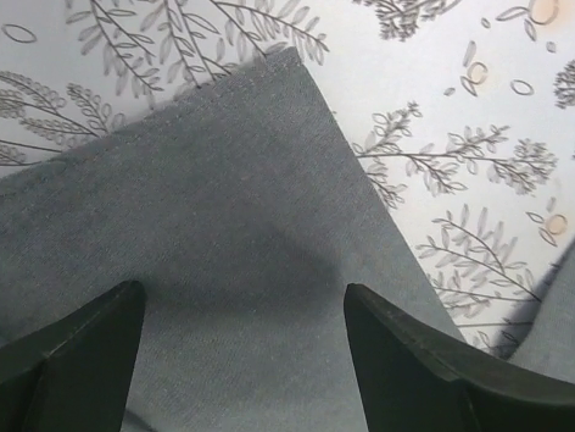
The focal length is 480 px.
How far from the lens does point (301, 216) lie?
14.8cm

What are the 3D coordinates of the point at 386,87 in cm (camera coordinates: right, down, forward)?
(2.9, -3.8, 14.6)

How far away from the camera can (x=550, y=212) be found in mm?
174

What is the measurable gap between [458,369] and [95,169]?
10.4cm

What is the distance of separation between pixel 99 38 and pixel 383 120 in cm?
8.4

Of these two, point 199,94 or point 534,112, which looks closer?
point 199,94

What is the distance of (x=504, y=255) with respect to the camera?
0.574ft

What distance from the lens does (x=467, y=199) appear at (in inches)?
6.47

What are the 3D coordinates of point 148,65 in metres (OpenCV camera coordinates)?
(-0.038, -0.041, 0.128)

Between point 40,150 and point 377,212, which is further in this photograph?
point 377,212

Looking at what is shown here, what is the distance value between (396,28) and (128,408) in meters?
0.146

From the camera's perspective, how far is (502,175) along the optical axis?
6.47 inches

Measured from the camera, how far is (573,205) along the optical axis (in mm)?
175

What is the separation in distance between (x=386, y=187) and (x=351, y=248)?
22 mm

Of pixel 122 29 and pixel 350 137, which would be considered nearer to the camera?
pixel 122 29

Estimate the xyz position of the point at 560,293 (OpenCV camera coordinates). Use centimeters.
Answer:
(10.2, 2.9, 18.6)

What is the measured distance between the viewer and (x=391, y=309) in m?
0.120

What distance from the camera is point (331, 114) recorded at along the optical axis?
0.143m

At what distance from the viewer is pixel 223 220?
0.471 ft

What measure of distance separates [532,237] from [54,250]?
0.160m

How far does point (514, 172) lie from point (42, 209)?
150 mm
